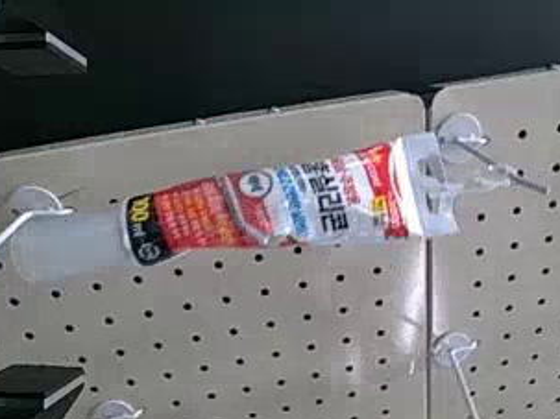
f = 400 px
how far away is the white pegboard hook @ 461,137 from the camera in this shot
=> 10.7 in
